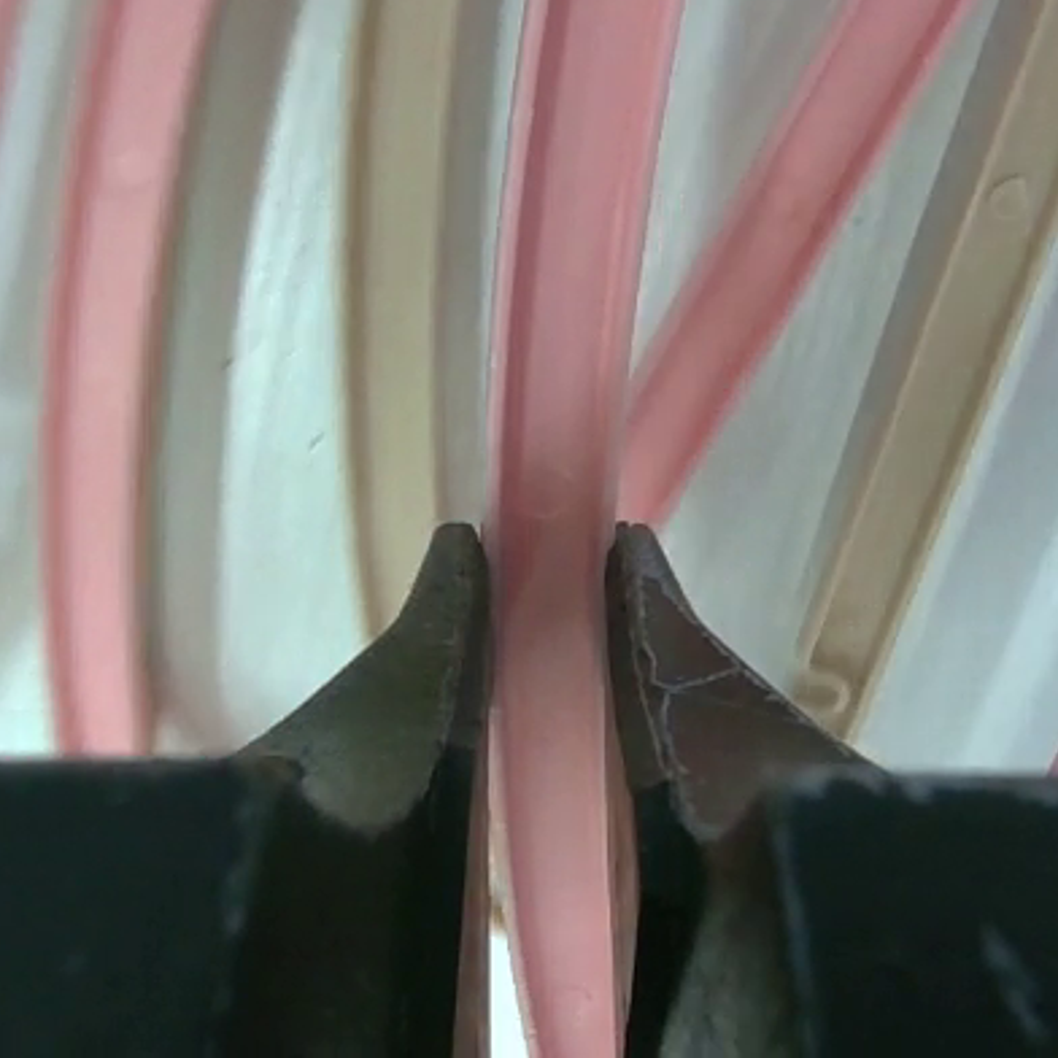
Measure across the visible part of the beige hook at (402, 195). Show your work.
True size ≈ 1.6 cm
Endpoints: (350, 191), (447, 199)
Apparent size = √((447 − 350)² + (199 − 191)²) = 97 px
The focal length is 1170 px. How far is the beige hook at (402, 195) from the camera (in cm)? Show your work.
Distance from the camera = focal length × true size ÷ apparent size = 1170 × 1.6 ÷ 97 = 19.3 cm
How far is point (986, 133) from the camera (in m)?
0.18
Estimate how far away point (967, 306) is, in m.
0.20
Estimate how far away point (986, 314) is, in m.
0.20
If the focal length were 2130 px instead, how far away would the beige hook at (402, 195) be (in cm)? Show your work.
Distance from the camera = focal length × true size ÷ apparent size = 2130 × 1.6 ÷ 97 = 35.1 cm
